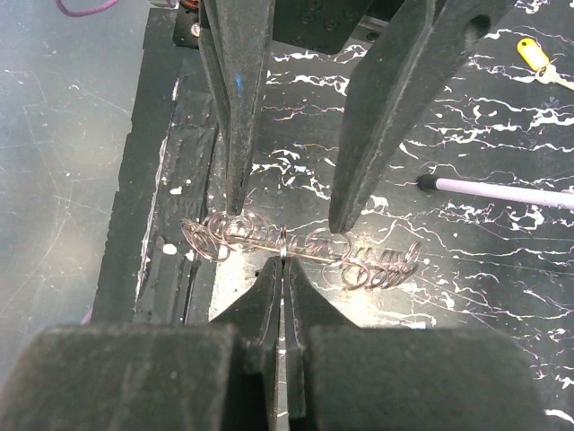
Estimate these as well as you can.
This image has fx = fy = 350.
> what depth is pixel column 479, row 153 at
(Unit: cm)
About 44 cm.
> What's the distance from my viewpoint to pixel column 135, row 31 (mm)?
About 496 mm.
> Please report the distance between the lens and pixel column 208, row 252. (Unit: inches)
About 18 in.
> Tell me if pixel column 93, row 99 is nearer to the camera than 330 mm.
No.
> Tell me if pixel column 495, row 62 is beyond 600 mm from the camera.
No.
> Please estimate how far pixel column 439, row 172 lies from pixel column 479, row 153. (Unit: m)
About 0.06 m.
